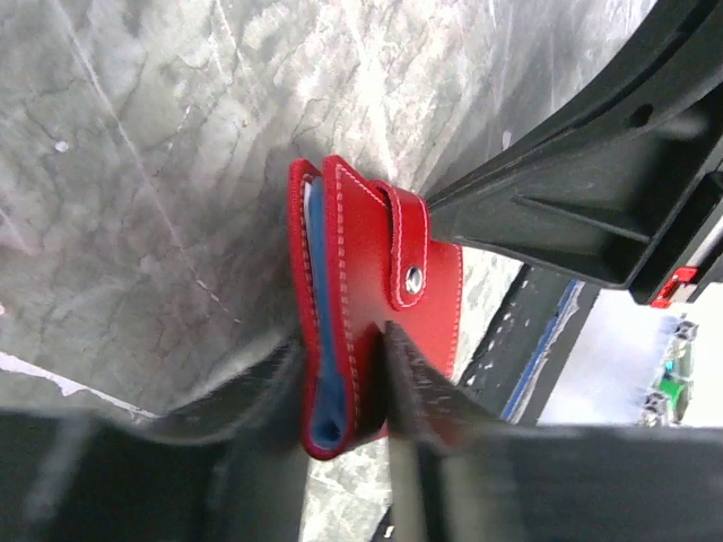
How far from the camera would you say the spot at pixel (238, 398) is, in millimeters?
roughly 86 mm

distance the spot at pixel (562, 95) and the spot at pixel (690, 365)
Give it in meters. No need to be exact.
roughly 0.68 m

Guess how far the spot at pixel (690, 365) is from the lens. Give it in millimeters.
roughly 742 mm

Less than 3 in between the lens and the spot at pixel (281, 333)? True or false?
false

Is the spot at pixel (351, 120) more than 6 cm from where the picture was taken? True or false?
true

